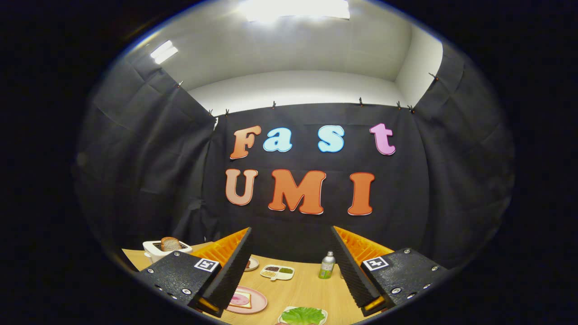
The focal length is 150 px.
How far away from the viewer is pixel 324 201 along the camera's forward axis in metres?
0.892

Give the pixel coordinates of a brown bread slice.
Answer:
(170, 244)

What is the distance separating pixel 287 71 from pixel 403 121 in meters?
2.817

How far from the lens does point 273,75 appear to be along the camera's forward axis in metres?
2.601

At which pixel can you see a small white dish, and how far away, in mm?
(277, 272), 566 mm

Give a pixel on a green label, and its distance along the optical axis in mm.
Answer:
[327, 266], 501 mm

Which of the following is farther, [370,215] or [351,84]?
[351,84]

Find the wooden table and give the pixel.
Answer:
(302, 289)

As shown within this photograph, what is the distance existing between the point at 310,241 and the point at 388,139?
1001 mm

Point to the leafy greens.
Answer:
[303,315]

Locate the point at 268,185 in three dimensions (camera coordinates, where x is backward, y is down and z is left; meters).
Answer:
(-1.029, 0.138, 0.179)

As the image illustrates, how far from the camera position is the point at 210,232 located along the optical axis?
1.061 meters

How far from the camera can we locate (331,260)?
51.3 centimetres

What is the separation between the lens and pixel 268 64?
2372 mm

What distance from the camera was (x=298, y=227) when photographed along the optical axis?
0.875 metres

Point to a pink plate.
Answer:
(259, 301)

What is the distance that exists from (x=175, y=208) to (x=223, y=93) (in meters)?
2.872

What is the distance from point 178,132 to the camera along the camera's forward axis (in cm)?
100.8

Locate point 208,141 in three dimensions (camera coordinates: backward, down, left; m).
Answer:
(-1.380, -0.335, 0.911)

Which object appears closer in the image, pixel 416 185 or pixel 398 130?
pixel 416 185

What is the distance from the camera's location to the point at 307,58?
2188 mm

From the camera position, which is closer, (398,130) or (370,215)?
(370,215)

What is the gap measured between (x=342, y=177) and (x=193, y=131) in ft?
4.706
